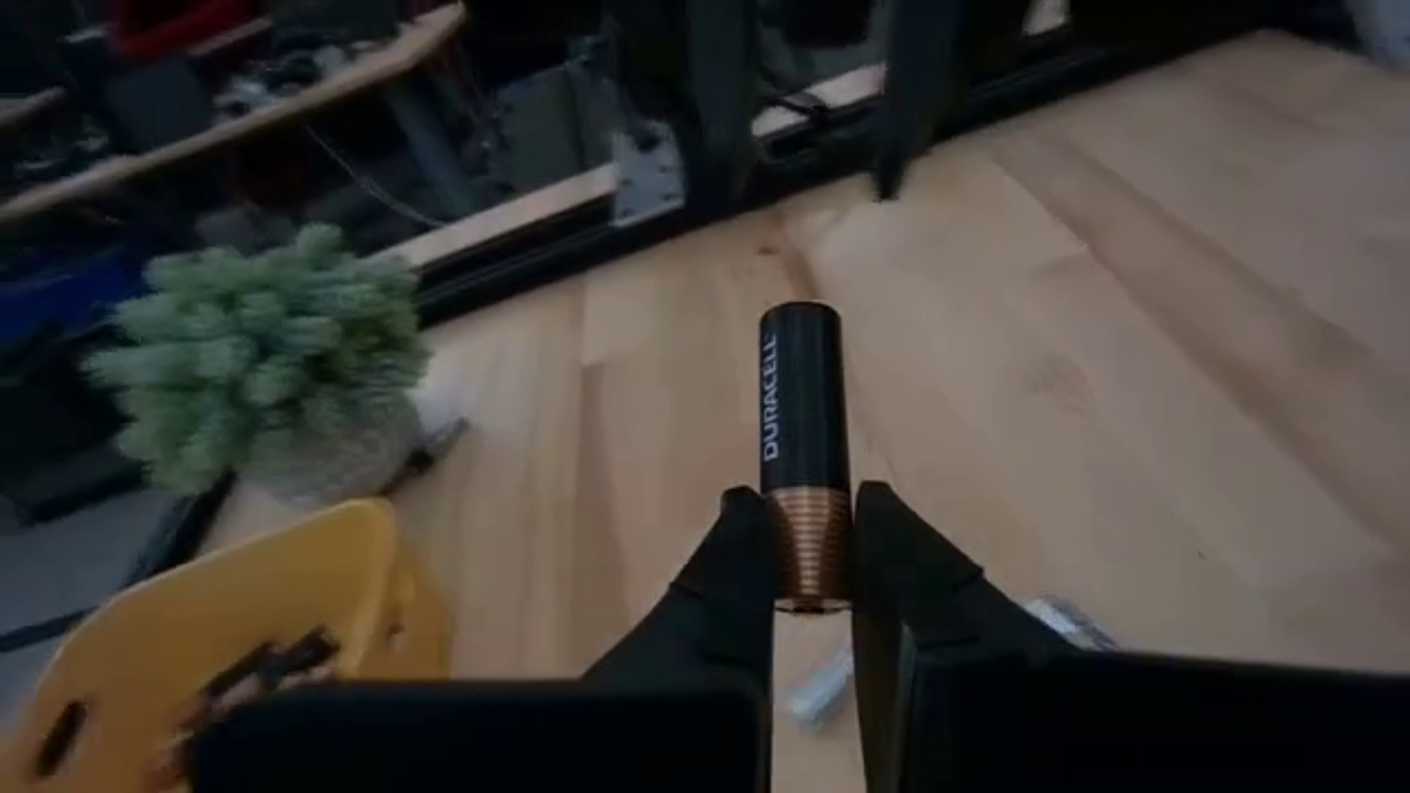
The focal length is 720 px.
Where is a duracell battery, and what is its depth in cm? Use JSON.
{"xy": [805, 476], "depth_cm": 10.2}
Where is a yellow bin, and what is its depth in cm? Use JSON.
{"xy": [331, 576], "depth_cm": 31.7}
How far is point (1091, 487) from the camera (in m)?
0.26
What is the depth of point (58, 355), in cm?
202.2
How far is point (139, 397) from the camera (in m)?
0.33
